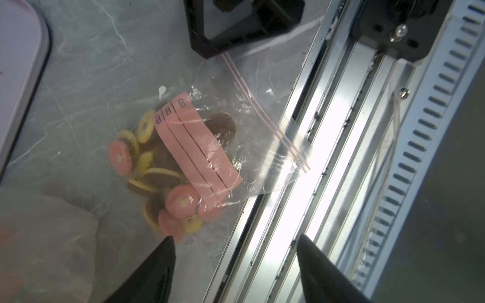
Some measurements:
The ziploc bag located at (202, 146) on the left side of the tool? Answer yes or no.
Yes

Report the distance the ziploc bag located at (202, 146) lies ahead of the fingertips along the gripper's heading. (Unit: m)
0.060

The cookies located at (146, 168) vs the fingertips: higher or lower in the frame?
Higher

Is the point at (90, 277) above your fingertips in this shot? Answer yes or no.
No

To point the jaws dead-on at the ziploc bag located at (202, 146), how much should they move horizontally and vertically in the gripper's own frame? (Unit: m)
left by 0.028, up by 0.028

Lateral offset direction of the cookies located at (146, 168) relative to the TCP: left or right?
left

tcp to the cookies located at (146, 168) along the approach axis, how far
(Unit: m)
0.060

